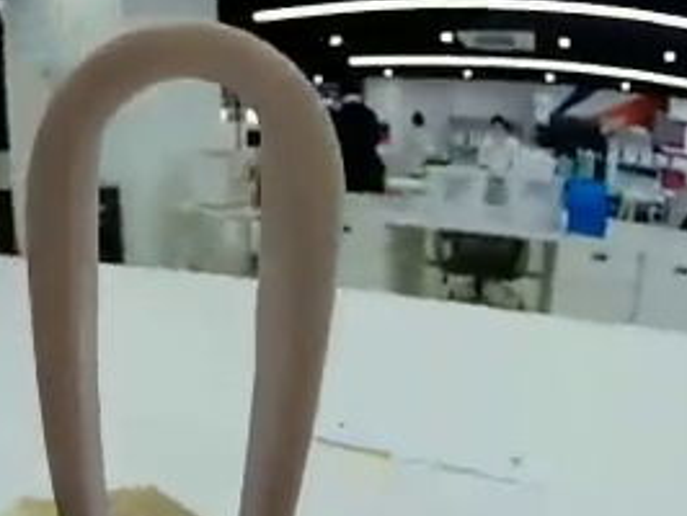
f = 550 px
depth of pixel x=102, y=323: 0.88 m
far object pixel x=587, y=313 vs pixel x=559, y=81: pixel x=559, y=81
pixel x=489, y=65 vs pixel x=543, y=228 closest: pixel x=543, y=228
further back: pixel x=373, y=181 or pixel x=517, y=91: pixel x=517, y=91
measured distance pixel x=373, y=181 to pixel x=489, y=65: 2.66 m
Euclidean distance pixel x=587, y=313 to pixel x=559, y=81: 4.71 m
